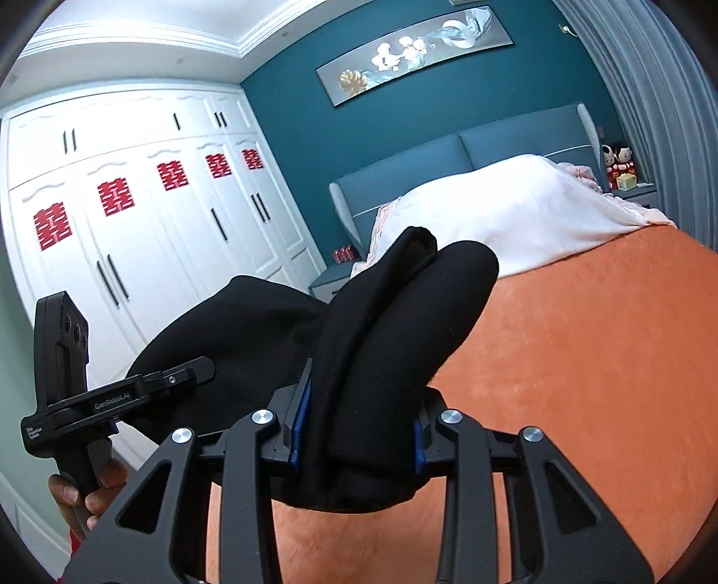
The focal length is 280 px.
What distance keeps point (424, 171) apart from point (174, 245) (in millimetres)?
1550

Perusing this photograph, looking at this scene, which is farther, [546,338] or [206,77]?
[206,77]

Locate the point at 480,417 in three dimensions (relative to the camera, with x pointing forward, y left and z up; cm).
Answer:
(49.3, -25.2, -25.6)

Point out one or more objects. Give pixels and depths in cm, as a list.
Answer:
- wardrobe (135, 216): 98.9 cm

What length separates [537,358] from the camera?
1.801 feet

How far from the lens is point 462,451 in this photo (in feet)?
0.21

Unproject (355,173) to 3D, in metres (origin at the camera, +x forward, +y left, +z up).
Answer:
(1.830, 0.024, 0.841)

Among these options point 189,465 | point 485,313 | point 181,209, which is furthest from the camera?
point 181,209

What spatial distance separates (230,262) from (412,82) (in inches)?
67.43

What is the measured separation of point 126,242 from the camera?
3.068ft

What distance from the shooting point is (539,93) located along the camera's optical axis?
1.21 meters

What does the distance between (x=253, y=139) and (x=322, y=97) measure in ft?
2.14

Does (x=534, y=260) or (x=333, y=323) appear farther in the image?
(x=534, y=260)

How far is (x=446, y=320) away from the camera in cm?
11.1

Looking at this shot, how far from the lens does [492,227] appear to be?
0.99m

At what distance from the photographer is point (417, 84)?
1.50 metres

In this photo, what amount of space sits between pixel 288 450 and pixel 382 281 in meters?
0.08

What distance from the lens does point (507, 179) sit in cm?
99.6
